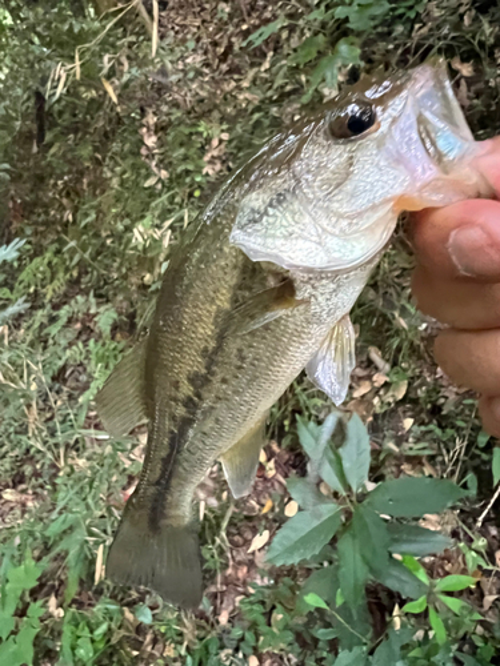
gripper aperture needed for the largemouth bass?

2.6 in

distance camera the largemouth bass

9.3 in

